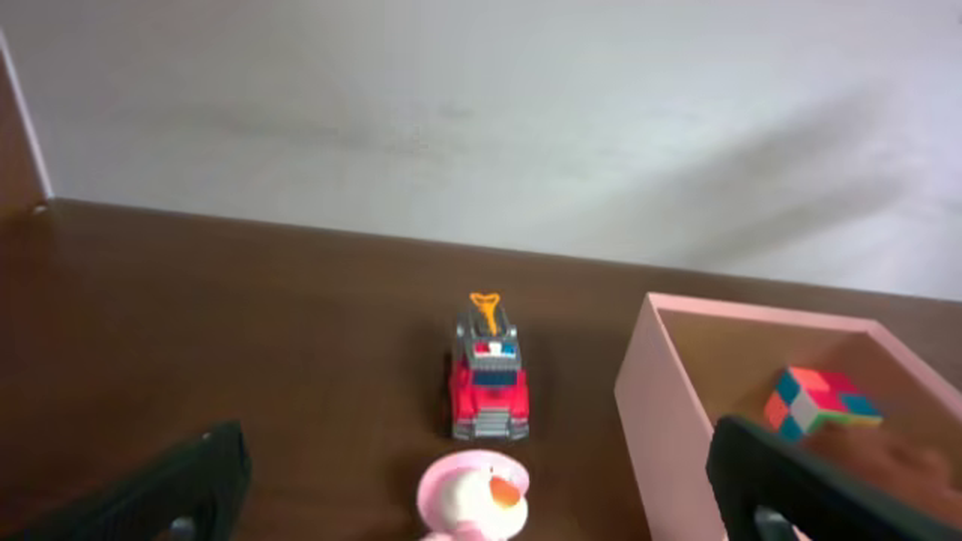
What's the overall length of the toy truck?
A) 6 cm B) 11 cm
B
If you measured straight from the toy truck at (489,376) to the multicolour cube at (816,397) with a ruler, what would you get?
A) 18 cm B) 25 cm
B
